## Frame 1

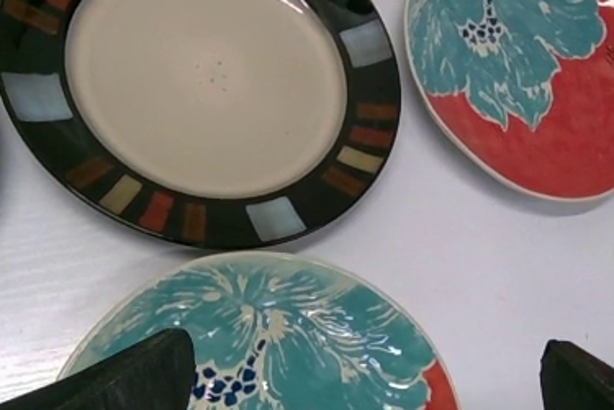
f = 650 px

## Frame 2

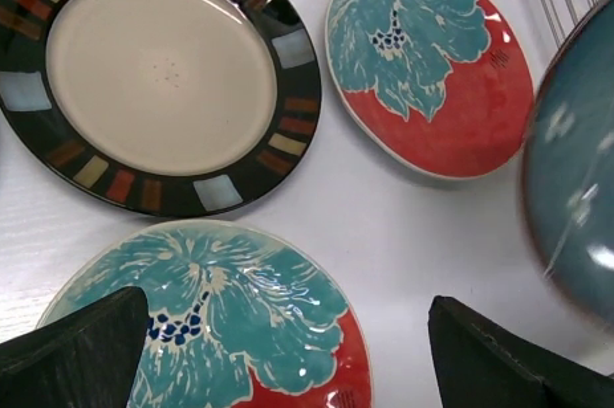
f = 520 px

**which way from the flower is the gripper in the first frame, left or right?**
left

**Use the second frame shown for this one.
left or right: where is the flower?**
right

